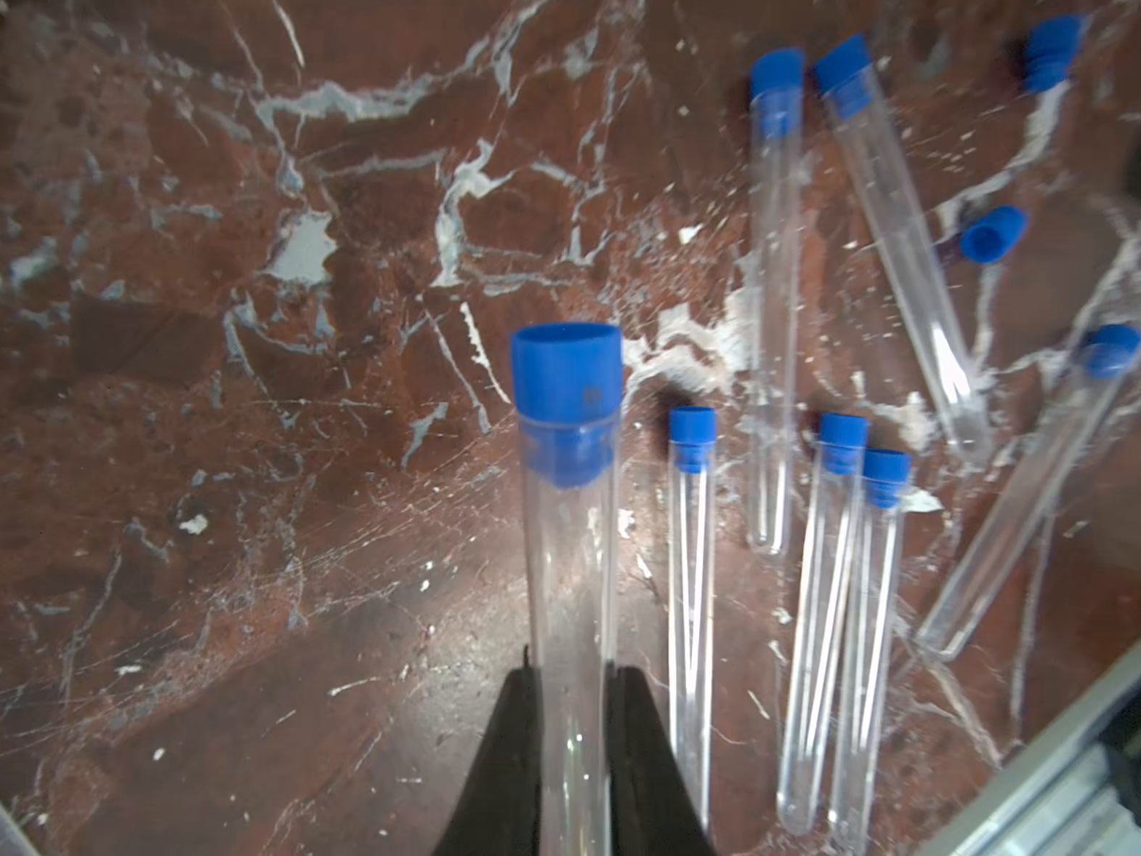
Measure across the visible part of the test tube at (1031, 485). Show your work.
True size: about 15.9 cm
Opposite edges: (933, 652), (1126, 325)
Size in pixels = sqrt((1126 - 933)^2 + (652 - 325)^2) = 380 px
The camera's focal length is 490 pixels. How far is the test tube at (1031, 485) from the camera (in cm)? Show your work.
Depth = focal length * true size / size in pixels = 490 * 15.9 / 380 = 20.5 cm
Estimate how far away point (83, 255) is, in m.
0.12
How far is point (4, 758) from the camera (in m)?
0.13
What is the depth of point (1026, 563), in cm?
23.1
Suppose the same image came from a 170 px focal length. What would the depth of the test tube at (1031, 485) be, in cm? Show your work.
Depth = focal length * true size / size in pixels = 170 * 15.9 / 380 = 7.1 cm
